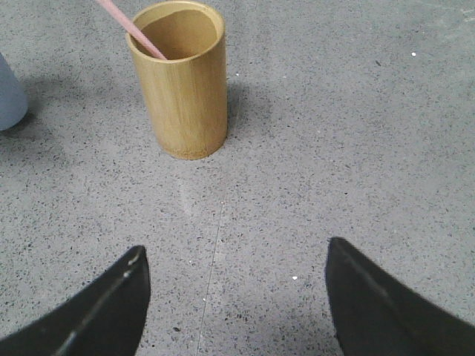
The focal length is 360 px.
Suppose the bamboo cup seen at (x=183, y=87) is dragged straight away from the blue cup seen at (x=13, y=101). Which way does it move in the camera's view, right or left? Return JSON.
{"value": "right"}

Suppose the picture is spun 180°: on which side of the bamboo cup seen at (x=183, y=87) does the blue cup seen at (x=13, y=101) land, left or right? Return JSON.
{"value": "right"}

